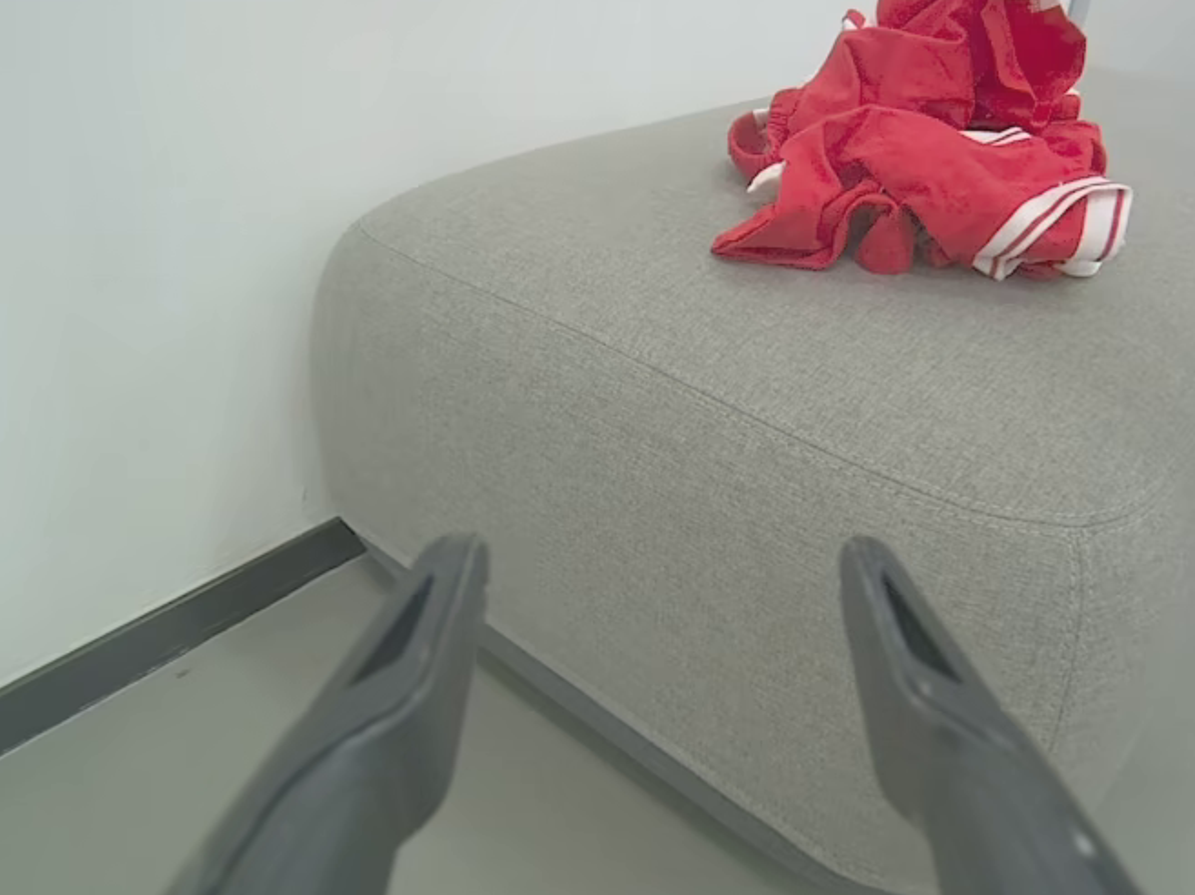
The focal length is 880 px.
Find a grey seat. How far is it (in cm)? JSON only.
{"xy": [630, 404], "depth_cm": 44.3}
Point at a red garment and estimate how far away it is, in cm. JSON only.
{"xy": [930, 153], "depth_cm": 44.3}
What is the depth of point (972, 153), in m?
0.451
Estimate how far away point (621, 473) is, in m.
0.448
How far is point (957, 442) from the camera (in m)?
0.389
